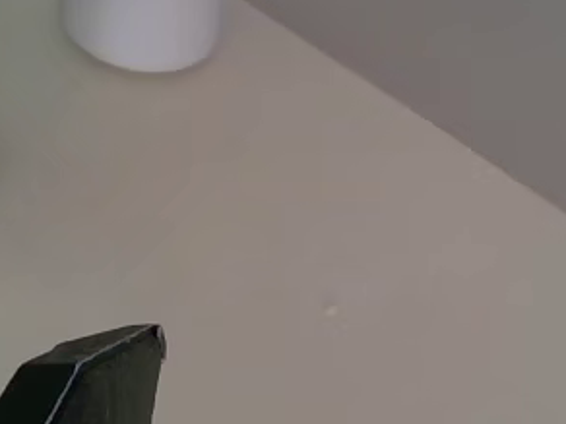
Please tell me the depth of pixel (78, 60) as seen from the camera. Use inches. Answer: About 16.1 inches.
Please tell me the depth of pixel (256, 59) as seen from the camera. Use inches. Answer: About 17.7 inches.
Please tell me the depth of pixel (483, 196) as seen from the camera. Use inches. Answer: About 16.8 inches.
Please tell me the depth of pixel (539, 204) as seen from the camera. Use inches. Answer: About 17.1 inches.
